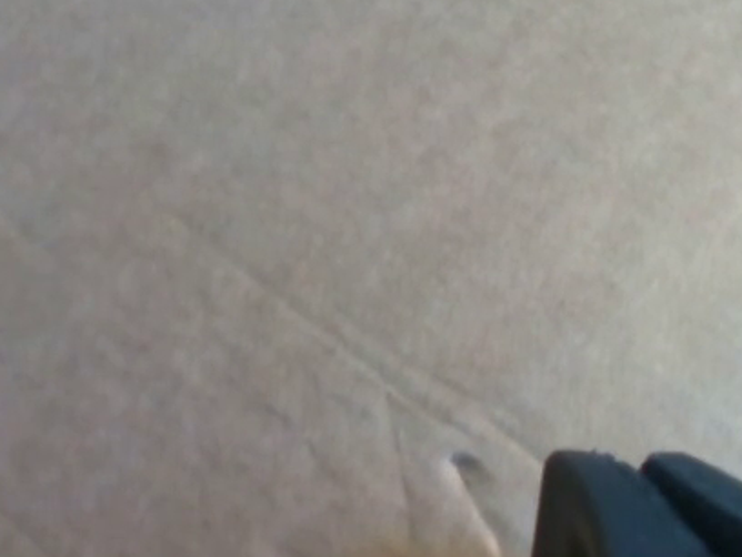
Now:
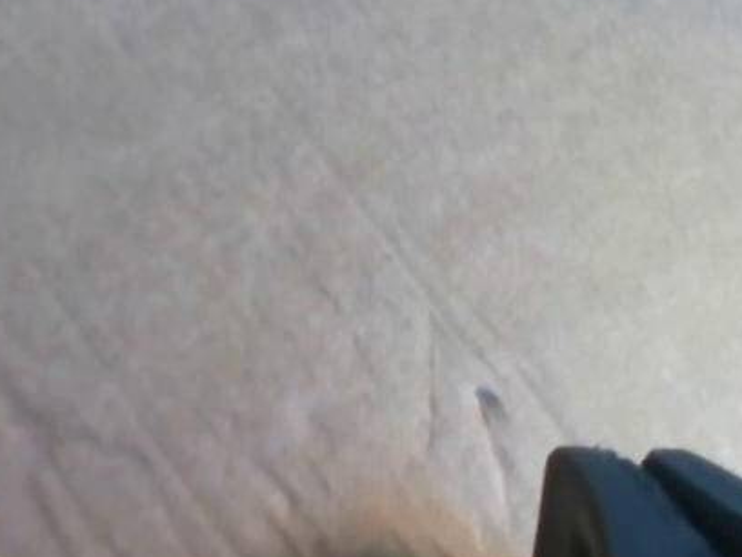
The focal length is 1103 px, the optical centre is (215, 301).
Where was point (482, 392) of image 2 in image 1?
[458, 458]
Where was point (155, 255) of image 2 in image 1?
[91, 434]
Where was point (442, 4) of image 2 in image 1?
[340, 64]
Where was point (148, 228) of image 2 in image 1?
[79, 409]
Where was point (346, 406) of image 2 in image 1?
[314, 523]
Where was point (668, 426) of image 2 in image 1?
[671, 428]
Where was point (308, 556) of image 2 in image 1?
out of view
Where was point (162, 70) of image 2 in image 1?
[65, 242]
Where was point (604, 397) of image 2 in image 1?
[593, 418]
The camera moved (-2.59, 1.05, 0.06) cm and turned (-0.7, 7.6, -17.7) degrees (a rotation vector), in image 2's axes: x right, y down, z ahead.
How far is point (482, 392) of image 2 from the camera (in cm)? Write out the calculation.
In image 1: (458, 458)
Lens distortion: small
Corrected for the turn = (458, 458) rotated by (0.7, -7.6, 17.7) degrees = (254, 485)
Shift in x = 254 - 482 = -228 px
Pixels from centre = 254 - 215 = 39 px
Depth = (focal length · move right - pixels from centre · move ahead) / shift = (1103 · (-2.59) - 39 · 0.06) / (-228) = (-2856.77 - 2.34) / (-228) = -2859.11 / (-228) = 12.5 cm
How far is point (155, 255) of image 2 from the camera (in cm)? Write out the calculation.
In image 1: (91, 434)
Lens distortion: small
Corrected for the turn = (91, 434) rotated by (0.7, -7.6, 17.7) degrees = (-92, 356)
Shift in x = -92 - 155 = -247 px
Pixels from centre = -92 - 215 = -307 px
Depth = (focal length · move right - pixels from centre · move ahead) / shift = (1103 · (-2.59) - (-307) · 0.06) / (-247) = (-2856.77 - (-18.42)) / (-247) = -2838.35 / (-247) = 11.5 cm
